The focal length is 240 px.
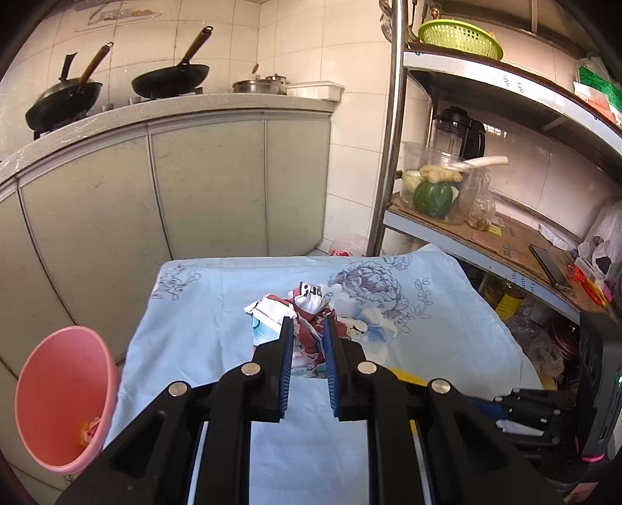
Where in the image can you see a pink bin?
(58, 396)

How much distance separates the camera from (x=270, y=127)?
0.730 m

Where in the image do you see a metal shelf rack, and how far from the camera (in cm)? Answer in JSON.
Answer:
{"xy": [447, 241], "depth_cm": 46.1}

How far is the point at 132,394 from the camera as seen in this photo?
170 millimetres

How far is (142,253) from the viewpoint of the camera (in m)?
0.570

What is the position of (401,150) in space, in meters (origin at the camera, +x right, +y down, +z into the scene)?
(0.219, -0.268, 0.495)

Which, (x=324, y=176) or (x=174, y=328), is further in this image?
(x=324, y=176)

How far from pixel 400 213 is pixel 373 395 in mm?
516

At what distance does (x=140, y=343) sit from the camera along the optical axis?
22.2 centimetres

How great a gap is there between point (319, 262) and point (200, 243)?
51.5 cm

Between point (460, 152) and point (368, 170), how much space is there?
0.460 meters

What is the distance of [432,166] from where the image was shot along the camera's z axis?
44.5 cm

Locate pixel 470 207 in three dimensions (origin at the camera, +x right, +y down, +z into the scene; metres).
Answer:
(0.396, -0.139, 0.481)

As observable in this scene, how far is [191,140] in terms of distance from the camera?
1.796ft

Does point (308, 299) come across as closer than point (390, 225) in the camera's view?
Yes

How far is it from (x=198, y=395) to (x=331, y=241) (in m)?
1.217

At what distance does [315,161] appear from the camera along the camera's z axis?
98.3cm

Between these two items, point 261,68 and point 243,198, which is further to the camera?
point 261,68

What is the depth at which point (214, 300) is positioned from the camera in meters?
0.303
